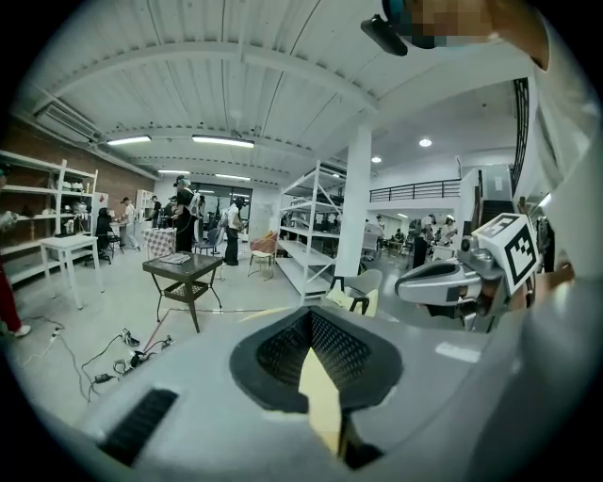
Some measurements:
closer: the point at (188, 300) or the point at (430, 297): The point at (430, 297).
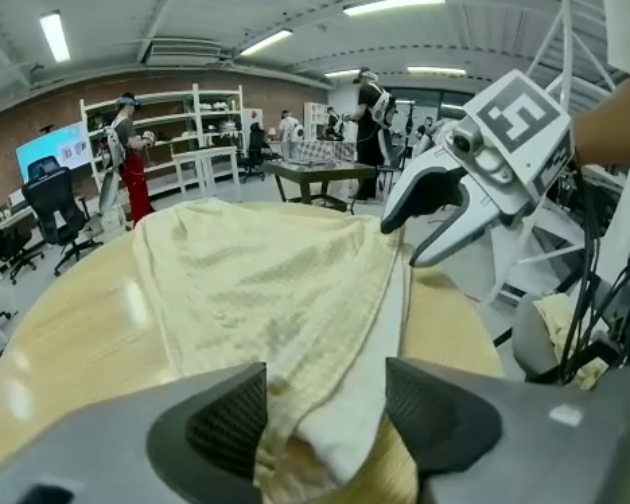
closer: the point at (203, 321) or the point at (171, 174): The point at (203, 321).
